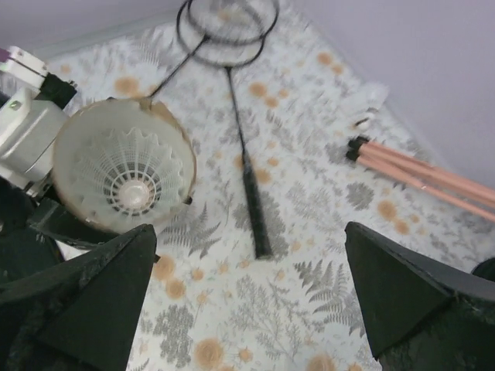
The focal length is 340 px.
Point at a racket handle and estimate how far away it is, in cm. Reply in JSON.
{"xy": [261, 237], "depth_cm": 55.9}
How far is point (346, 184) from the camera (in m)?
0.652
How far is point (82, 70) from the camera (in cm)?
65.0
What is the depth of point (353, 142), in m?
0.654
